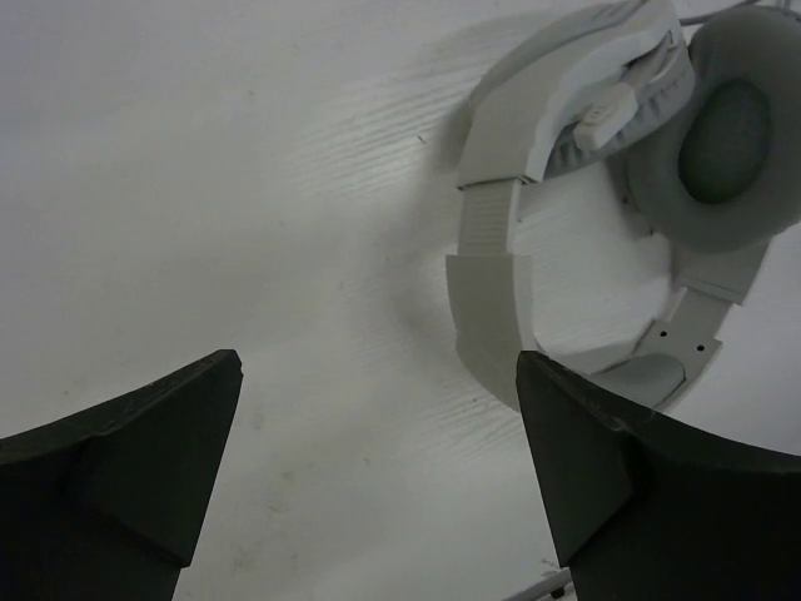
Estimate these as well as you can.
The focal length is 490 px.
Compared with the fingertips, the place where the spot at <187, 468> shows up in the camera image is lower.
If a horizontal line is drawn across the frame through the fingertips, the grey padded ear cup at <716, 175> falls above it.
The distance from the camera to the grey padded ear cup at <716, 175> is 242 millimetres.
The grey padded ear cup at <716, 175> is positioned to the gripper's right.
